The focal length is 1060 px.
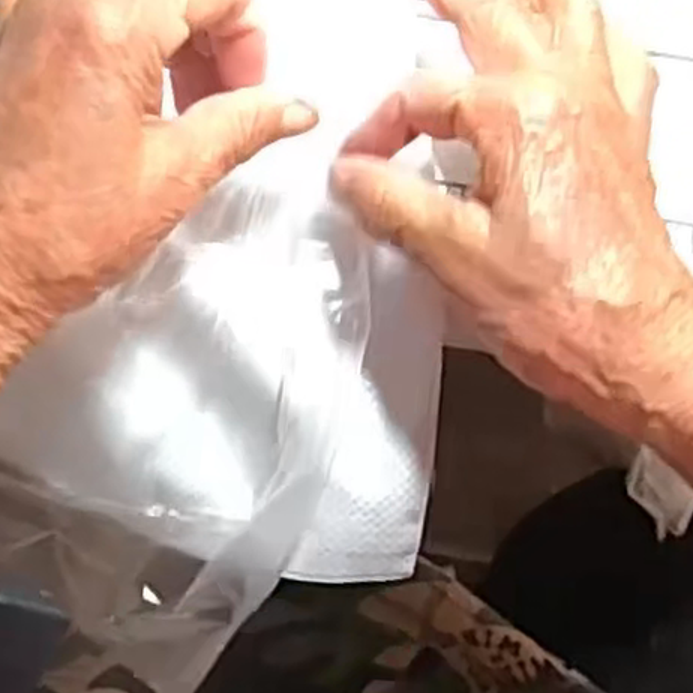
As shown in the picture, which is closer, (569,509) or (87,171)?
(87,171)

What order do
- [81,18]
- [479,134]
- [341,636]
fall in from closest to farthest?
1. [81,18]
2. [479,134]
3. [341,636]

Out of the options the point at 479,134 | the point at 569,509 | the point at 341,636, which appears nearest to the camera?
the point at 479,134

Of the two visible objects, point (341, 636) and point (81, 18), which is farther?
point (341, 636)

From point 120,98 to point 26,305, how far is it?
0.056m

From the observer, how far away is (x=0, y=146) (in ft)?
0.828

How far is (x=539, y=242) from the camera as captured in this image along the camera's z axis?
274 mm

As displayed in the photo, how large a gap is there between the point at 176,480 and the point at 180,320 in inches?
2.02

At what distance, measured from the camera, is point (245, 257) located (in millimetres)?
333

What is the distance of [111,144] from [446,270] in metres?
0.094

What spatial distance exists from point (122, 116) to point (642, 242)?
137 mm

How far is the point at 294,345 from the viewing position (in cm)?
33.4

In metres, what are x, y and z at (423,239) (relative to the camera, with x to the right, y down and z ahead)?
(0.021, -0.030, 0.292)

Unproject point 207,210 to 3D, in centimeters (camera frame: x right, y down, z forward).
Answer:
(-4.2, -4.1, 31.8)

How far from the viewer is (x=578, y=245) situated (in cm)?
27.4

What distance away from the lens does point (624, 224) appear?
27.9 centimetres

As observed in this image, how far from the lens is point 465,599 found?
469 millimetres

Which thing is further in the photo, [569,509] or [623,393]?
[569,509]

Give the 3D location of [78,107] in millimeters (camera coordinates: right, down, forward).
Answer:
(-64, -58, 252)

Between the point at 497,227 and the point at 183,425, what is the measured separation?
12.1 cm

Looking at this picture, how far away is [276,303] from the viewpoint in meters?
0.336

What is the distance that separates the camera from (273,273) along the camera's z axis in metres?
0.337

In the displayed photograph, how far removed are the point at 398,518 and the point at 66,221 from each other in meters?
0.146
